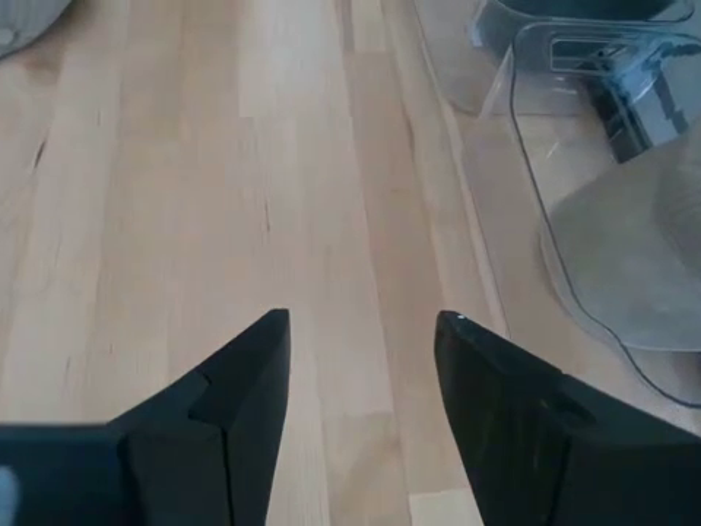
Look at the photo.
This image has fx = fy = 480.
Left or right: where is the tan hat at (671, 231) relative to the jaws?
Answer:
Should be right.
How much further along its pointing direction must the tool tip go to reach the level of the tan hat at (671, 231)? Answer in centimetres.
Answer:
18.5 cm forward.
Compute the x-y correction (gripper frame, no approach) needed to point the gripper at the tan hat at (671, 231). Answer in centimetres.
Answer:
Move 20.9 cm right and 2.9 cm down.
